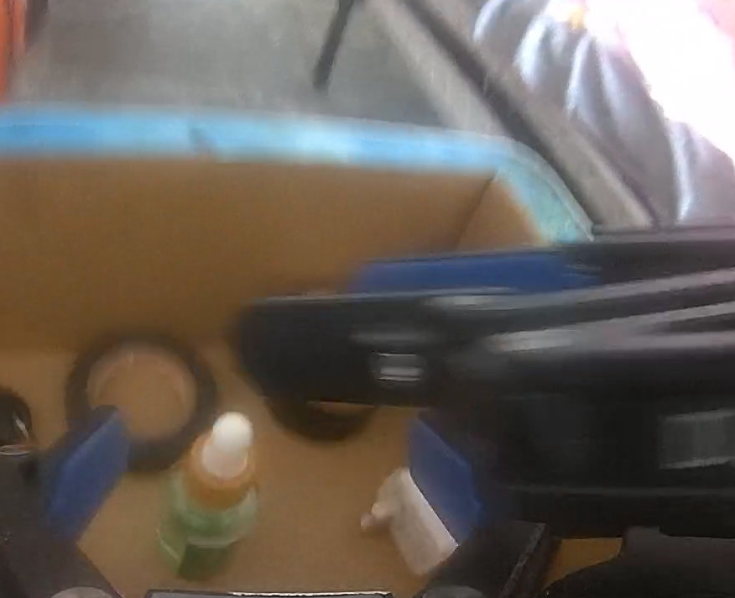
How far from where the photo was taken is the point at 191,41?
1393 millimetres

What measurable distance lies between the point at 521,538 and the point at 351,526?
0.625 ft

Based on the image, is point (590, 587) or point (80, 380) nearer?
point (590, 587)

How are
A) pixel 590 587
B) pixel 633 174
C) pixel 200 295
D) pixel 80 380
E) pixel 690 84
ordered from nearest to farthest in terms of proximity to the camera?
1. pixel 590 587
2. pixel 80 380
3. pixel 200 295
4. pixel 633 174
5. pixel 690 84

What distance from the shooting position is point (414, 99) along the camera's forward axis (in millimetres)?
1507

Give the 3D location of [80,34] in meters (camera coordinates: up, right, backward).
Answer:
(0.625, -0.660, -1.275)

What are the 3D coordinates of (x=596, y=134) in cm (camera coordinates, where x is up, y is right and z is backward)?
(16.6, 24.4, -61.3)

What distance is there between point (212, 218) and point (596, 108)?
51.2 centimetres

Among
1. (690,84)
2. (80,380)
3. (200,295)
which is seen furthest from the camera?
(690,84)

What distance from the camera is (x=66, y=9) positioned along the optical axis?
52.64 inches

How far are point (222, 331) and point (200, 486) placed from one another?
11.8 centimetres

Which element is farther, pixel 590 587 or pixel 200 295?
pixel 200 295

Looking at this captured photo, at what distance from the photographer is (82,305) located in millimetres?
250

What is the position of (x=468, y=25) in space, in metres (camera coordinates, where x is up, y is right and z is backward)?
(0.367, 0.147, -0.795)

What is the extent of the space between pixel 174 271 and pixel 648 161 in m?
0.48

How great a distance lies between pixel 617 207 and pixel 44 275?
506 mm

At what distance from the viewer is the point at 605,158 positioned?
603mm

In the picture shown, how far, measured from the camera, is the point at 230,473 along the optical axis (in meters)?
0.18

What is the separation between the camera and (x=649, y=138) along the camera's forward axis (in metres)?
0.56

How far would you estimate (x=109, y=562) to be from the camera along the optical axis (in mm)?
208

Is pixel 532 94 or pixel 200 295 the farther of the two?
pixel 532 94

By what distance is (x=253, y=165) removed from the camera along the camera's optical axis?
23.1 centimetres

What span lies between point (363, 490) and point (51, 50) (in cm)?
132.7
